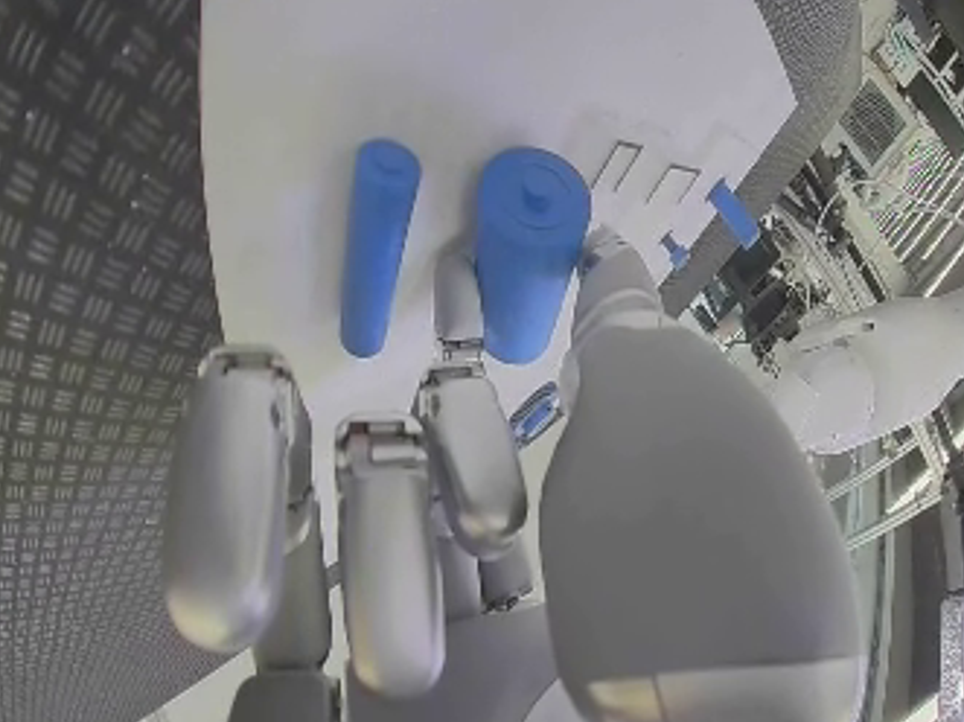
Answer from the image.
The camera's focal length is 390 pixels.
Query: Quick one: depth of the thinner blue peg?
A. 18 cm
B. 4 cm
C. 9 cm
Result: C.
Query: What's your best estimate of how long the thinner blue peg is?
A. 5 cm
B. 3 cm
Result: A.
